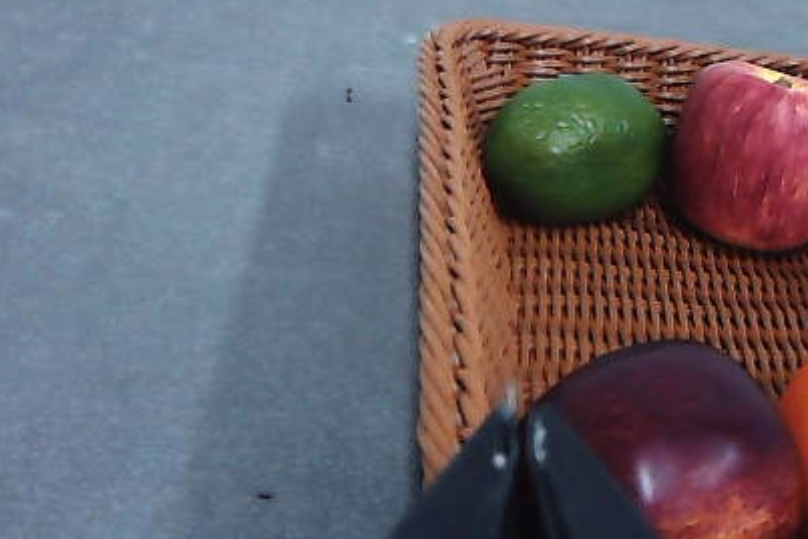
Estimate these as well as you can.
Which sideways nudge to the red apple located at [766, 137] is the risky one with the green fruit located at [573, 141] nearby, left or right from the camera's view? left
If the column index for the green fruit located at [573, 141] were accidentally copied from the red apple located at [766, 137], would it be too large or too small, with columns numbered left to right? too large
